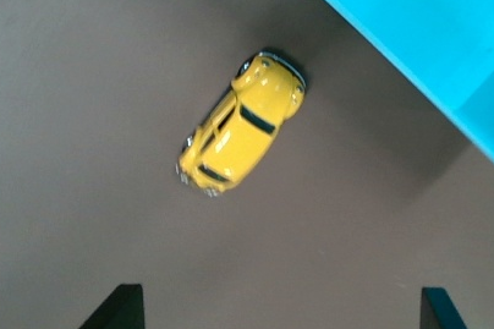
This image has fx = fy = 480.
What translation, sideways and vertical only, points the jaws at the car at x=243, y=121? -> Left by 3.8 centimeters / up by 4.4 centimeters
How far off is the car at x=243, y=121 from whoever took this picture? -> 32.5 centimeters
